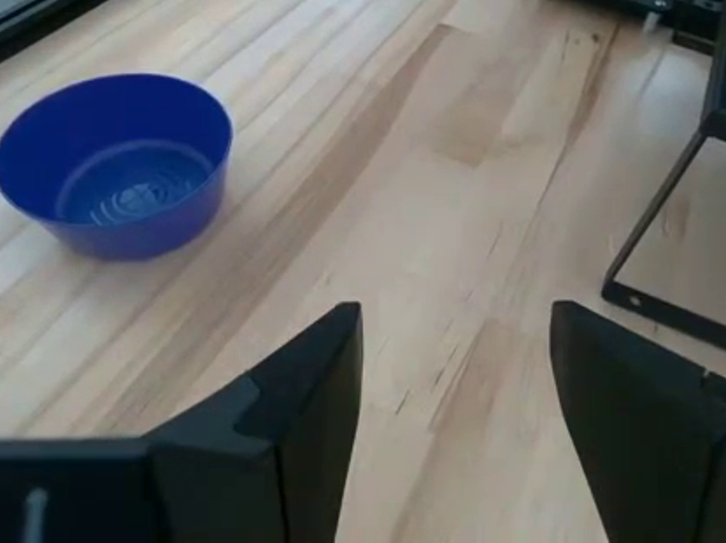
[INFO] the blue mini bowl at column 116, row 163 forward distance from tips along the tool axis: 9.8 inches
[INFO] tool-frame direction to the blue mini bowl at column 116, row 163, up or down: down
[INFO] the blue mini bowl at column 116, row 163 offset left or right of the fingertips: 7.6 inches left
